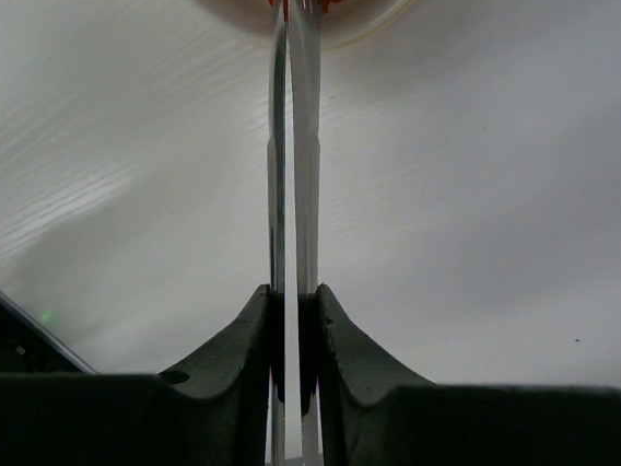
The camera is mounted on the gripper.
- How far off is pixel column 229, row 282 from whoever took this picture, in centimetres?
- 31.0 centimetres
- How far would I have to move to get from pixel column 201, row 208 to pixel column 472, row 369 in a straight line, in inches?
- 9.6 inches
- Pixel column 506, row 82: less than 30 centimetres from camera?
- yes
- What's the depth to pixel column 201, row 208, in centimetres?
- 27.4 centimetres
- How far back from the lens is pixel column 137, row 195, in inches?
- 10.7 inches
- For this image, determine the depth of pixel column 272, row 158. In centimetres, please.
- 24.8 centimetres
